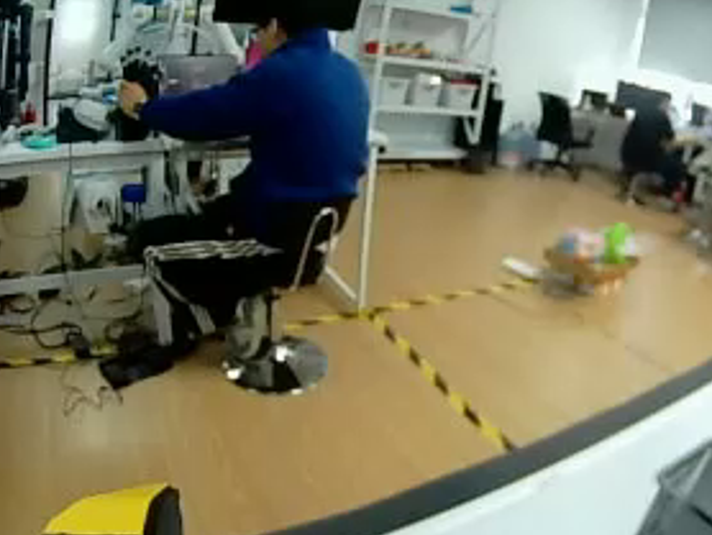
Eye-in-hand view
1. Out of the point at (505, 518) and the point at (152, 482), which is closer in?
the point at (505, 518)
2. Which of the two, the point at (710, 85) or the point at (88, 357), is further from the camera?
the point at (710, 85)
3. Any idea how far the point at (295, 55) is from the point at (152, 482)?
1.20 m
4. How far back from the lens is the point at (452, 103)?
4.87 m
5. What depth does the camera see the point at (72, 410) at?
1.55 m
6. Give me the range from the camera to the point at (295, 55).
1.38 m
7. Any idea how far the point at (452, 103) is from the point at (72, 410)?
4.27 m
8. Please give distance of the point at (88, 357) from the point at (710, 85).
5.62 m
